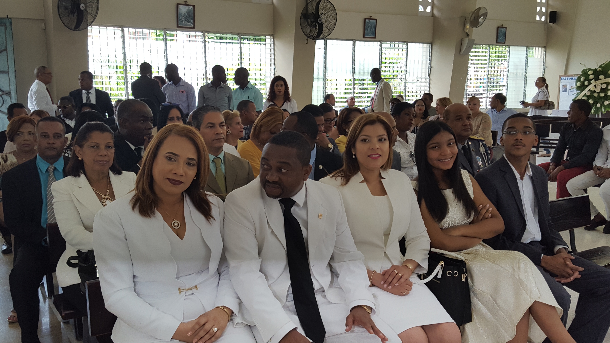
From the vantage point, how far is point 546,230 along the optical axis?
9.21 feet

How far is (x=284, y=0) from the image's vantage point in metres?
10.0

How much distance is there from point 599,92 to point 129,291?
7.99 metres

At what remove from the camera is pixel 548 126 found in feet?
25.0

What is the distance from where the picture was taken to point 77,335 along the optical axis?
2.74 metres

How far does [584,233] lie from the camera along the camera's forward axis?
4988 mm

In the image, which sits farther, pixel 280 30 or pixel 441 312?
pixel 280 30

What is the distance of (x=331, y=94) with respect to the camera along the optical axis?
11062 millimetres

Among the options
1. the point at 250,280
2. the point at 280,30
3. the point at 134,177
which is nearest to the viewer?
the point at 250,280

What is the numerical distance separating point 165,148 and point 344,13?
34.8 ft

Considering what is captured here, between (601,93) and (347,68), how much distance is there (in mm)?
6227

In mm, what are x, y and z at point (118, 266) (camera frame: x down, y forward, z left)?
(374, 1780, 735)

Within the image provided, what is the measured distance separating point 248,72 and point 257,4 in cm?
330

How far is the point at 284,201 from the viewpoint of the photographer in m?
2.07

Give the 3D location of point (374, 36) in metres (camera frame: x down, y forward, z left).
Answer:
(-3.63, 12.19, -1.89)

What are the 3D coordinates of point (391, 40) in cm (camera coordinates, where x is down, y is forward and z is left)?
(-364, 1260, -240)

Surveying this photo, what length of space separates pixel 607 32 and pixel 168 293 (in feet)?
52.5

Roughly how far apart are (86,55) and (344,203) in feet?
24.1

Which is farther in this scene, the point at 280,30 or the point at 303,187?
the point at 280,30

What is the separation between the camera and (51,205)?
2.79 m

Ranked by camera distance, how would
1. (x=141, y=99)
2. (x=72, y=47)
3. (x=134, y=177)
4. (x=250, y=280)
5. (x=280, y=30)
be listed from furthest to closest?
(x=280, y=30) > (x=72, y=47) > (x=141, y=99) > (x=134, y=177) > (x=250, y=280)

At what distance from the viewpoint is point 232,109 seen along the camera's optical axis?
7.71m

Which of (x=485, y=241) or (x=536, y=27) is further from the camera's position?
(x=536, y=27)
